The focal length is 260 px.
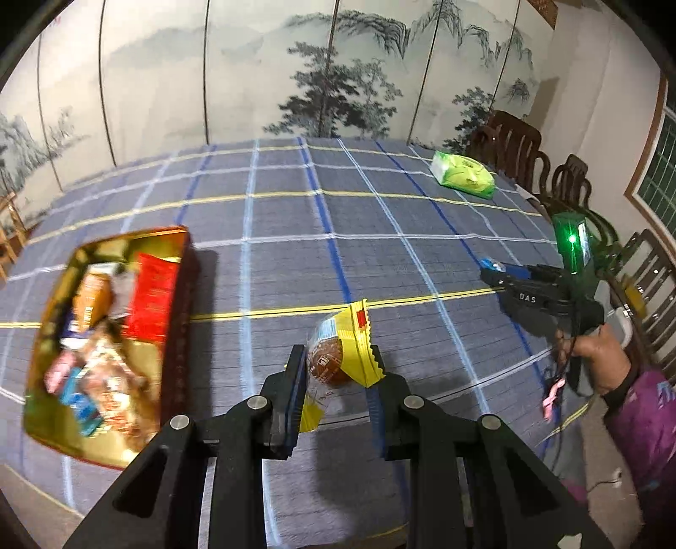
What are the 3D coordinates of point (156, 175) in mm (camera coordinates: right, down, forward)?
(-371, -230, 404)

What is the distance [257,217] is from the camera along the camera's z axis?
0.34m

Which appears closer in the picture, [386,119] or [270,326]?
[270,326]

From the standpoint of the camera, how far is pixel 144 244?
0.23 metres

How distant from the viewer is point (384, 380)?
89 millimetres

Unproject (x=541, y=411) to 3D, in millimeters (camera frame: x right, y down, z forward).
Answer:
(227, 138, 195)

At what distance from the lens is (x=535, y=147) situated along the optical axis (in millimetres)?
1143

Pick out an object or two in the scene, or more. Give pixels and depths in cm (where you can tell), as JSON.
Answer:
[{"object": "tin", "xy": [106, 321]}, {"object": "yellow-wrapped snack", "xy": [338, 359], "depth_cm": 9.7}, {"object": "plaid tablecloth", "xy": [296, 220], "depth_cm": 34.1}]

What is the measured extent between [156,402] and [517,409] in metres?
0.32

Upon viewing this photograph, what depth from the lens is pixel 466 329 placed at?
25.8 cm

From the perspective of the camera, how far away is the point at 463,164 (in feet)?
1.56

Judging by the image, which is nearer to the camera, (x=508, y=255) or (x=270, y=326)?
(x=270, y=326)

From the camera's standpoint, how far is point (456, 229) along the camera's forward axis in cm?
38.6

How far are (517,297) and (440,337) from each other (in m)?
0.10

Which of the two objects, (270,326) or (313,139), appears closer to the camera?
(270,326)

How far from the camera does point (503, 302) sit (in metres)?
0.29

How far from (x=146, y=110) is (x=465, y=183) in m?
1.20

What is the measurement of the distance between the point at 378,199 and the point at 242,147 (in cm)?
35.0
